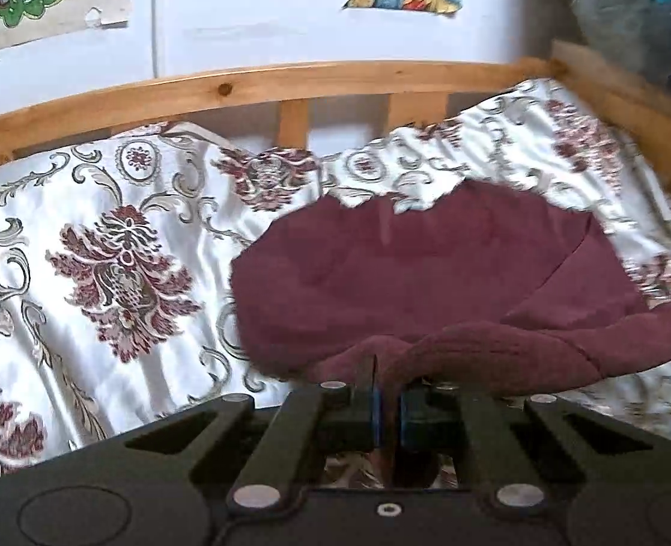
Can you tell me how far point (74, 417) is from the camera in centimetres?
27.3

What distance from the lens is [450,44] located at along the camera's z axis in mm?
761

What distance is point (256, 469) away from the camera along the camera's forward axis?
7.0 centimetres

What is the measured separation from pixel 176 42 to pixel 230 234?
1.078 ft

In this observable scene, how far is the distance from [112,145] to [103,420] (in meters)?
0.370

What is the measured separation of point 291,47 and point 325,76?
0.089 meters

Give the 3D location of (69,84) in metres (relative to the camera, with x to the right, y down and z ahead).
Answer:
(-0.420, -0.280, 0.559)

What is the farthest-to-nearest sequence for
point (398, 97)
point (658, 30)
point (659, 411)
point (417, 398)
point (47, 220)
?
point (398, 97)
point (658, 30)
point (47, 220)
point (659, 411)
point (417, 398)

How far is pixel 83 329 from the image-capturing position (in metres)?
0.358

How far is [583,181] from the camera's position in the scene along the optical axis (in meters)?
0.589

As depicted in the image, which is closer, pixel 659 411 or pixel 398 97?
pixel 659 411

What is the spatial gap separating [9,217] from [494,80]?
2.640 ft

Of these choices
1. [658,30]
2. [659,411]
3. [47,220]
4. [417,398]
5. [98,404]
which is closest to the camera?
[417,398]

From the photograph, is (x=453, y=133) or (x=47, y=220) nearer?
(x=47, y=220)

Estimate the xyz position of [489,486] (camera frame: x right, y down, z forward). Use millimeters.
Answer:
(23, 33, 60)

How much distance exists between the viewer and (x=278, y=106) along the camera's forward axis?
0.660m

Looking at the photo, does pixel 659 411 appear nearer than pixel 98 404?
No

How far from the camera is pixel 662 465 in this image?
2.17 inches

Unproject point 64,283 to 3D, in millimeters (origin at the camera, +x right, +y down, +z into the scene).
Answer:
(-257, 12, 369)

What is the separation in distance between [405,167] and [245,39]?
33.0cm

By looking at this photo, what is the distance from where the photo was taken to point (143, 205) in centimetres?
50.4

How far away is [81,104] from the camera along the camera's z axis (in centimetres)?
53.1

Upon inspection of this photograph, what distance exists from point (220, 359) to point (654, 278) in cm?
51.8
